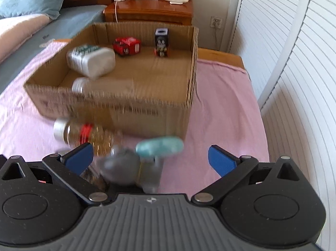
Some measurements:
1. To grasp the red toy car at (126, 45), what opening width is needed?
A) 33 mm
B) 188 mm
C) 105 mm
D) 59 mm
D)
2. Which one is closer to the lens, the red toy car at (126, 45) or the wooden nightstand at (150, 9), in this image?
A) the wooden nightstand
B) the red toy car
B)
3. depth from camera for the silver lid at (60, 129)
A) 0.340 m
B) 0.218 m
B)
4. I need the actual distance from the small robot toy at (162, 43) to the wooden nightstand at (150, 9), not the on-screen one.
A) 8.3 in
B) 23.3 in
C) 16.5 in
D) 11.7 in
B)
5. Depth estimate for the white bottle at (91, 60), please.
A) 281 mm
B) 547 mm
A)
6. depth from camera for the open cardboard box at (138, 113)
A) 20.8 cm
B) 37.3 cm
A)
